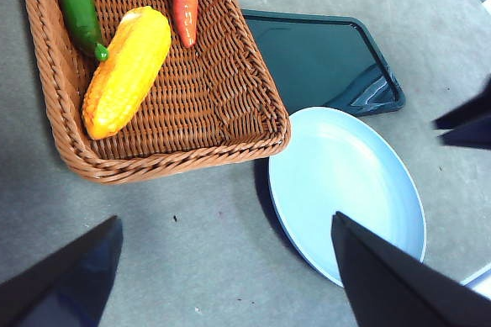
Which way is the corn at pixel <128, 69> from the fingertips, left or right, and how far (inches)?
Left by 3.2 in

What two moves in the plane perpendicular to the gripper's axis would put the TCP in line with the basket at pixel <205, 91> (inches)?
Left by 1.0 in, down by 1.0 in

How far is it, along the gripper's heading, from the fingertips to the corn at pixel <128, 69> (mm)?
~196 mm

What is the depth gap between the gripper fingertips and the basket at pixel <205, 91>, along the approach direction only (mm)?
~278 mm

